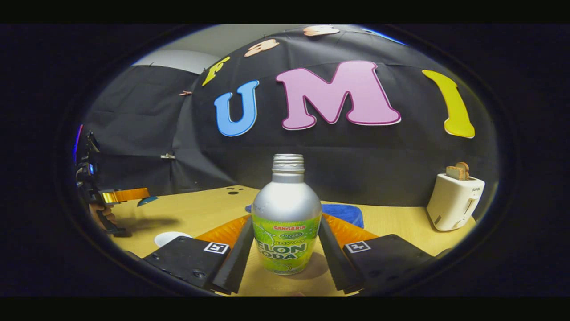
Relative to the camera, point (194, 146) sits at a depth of 72.1 cm.
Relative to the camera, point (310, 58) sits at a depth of 34.5 cm.
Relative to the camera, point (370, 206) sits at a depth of 36.5 cm.
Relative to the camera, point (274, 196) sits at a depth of 10.4 cm.
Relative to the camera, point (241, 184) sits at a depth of 68.0 cm.
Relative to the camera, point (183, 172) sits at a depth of 62.3 cm.
